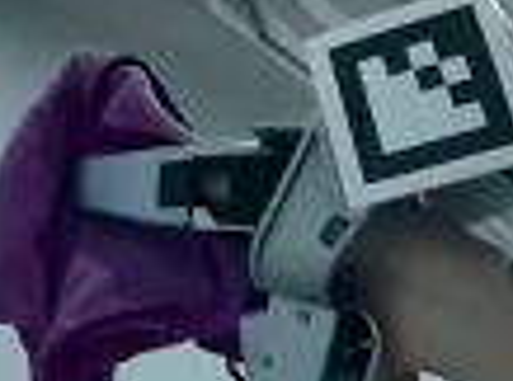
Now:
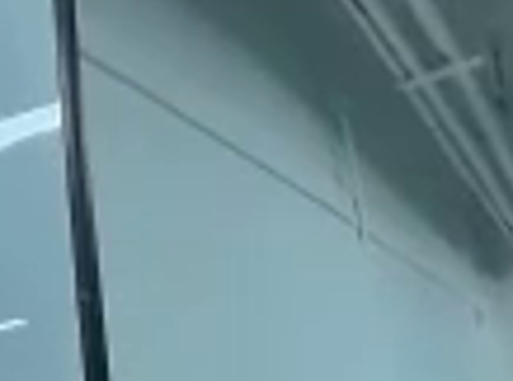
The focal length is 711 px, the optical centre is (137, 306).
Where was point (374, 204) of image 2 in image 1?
hidden
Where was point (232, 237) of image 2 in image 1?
hidden
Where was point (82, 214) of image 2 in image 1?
out of view
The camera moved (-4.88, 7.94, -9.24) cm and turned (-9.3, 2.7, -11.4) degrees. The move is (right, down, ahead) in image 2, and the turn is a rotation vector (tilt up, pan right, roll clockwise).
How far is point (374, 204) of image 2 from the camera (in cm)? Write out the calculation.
In image 1: hidden, so can't triangulate
Depth by eye ≈ 308.3 cm
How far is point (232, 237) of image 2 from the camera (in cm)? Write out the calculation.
In image 1: hidden, so can't triangulate
Depth by eye ≈ 198.3 cm
